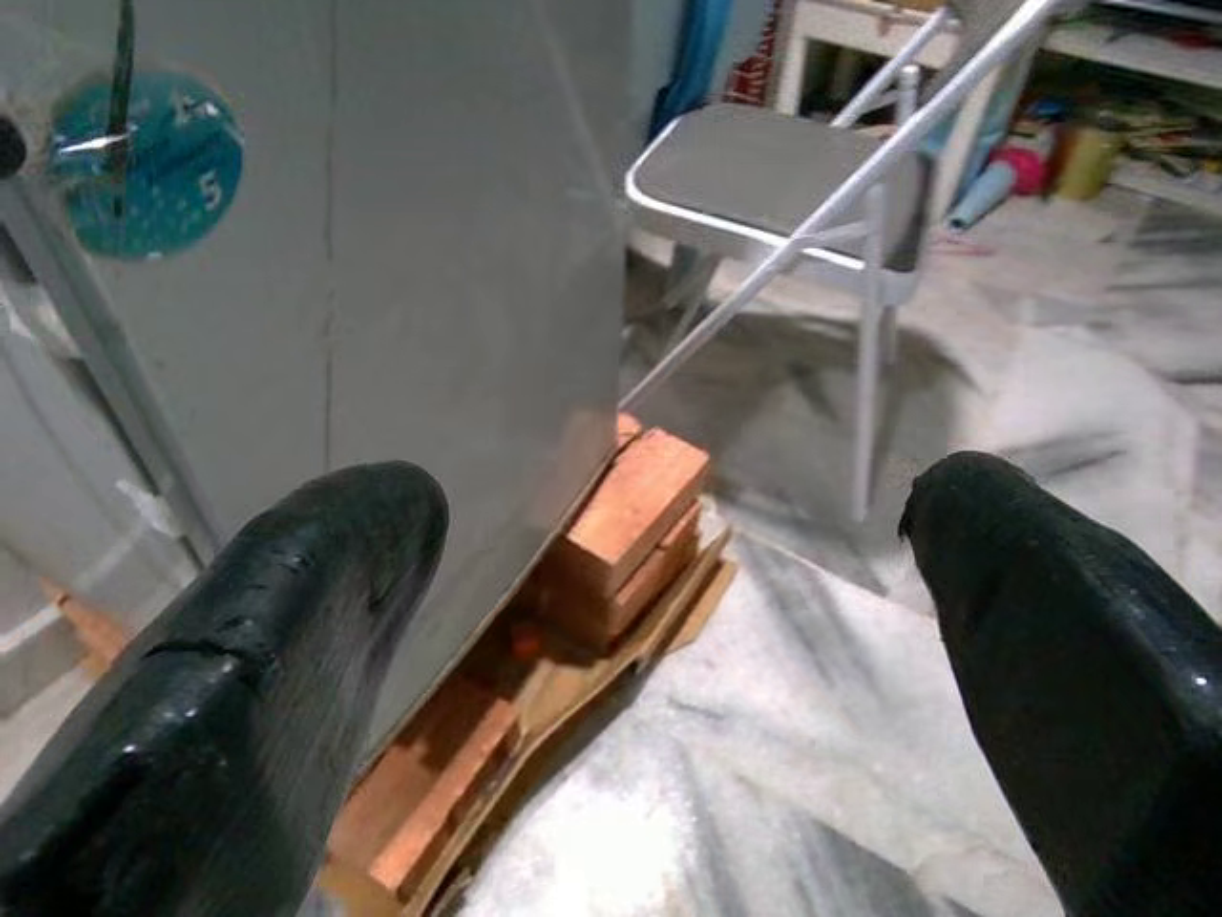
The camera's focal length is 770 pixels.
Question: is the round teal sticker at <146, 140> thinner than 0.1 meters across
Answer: Yes

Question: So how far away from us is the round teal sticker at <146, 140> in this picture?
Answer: Approximately 28.3 centimeters

